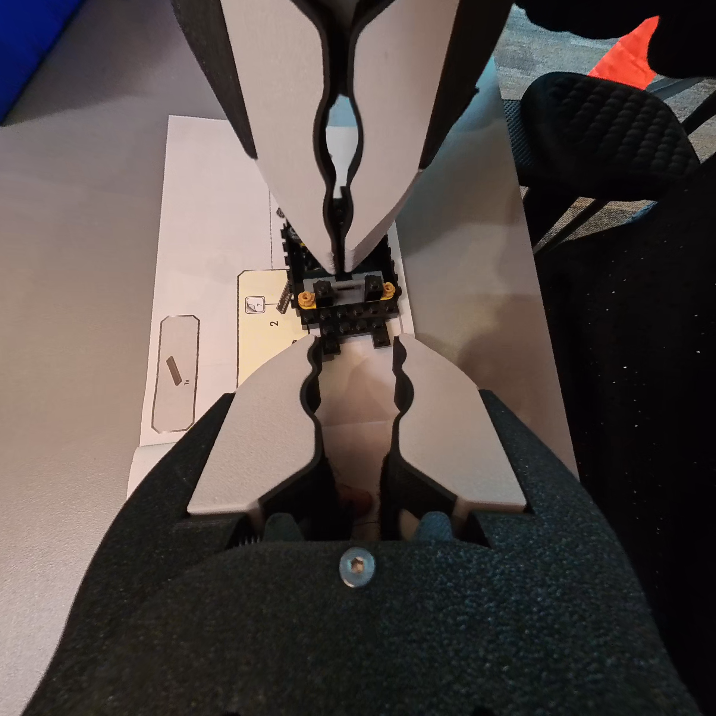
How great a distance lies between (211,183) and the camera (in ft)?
0.56

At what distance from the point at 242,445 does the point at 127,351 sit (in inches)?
4.09

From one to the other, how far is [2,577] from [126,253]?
0.466ft

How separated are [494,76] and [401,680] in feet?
1.12

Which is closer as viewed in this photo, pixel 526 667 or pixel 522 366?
pixel 526 667

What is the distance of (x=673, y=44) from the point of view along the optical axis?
209 mm

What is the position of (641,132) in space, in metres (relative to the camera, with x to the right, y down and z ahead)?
(0.262, -0.208, 0.278)

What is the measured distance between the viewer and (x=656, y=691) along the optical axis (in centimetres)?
4.0

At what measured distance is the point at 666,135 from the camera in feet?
0.94

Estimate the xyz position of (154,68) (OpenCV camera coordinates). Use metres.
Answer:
(-0.131, -0.187, 0.193)

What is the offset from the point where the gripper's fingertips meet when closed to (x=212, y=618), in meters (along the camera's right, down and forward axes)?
(-0.021, 0.047, -0.100)

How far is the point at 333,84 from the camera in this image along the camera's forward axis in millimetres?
94

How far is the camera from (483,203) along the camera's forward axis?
0.19 m

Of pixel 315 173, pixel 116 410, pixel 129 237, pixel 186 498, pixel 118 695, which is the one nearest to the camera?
pixel 118 695

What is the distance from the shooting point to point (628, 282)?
0.632 feet

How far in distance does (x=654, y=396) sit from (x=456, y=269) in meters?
0.13

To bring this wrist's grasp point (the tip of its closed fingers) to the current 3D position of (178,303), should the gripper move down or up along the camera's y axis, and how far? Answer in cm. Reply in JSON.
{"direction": "up", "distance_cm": 1.8}

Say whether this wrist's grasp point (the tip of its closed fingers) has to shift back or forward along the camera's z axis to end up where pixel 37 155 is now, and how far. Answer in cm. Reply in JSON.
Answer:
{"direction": "forward", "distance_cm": 2.0}

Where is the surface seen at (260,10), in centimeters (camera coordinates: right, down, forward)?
(-2.6, -9.2, 8.0)

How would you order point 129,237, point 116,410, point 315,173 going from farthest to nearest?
point 129,237, point 116,410, point 315,173

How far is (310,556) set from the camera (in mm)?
51

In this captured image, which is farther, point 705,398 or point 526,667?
point 705,398

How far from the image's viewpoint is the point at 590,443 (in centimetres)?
16.8

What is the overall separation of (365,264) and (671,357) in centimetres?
17.3

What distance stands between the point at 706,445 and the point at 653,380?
0.04 m

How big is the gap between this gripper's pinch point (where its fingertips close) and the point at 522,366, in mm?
91
